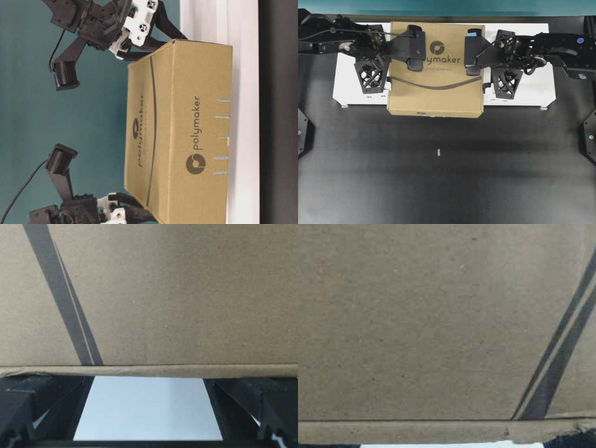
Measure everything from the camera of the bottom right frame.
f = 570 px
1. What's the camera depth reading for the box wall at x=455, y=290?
about 4.2 inches
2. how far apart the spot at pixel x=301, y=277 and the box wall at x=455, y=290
about 1.1 inches
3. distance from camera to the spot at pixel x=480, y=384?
about 4.4 inches
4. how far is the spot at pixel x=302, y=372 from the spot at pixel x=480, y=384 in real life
about 1.4 inches
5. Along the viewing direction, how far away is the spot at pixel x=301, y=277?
about 4.1 inches
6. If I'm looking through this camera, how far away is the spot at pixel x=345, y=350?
about 4.3 inches
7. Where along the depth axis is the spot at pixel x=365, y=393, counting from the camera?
about 4.4 inches
